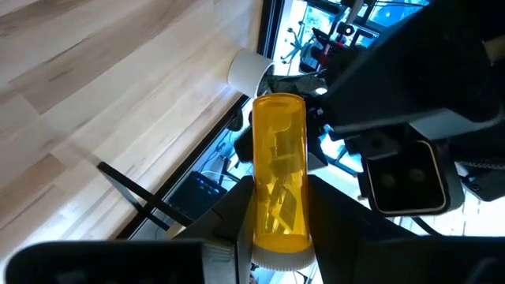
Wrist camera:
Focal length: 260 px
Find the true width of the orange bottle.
around 20 mm
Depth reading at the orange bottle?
around 97 mm
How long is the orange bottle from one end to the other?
around 60 mm
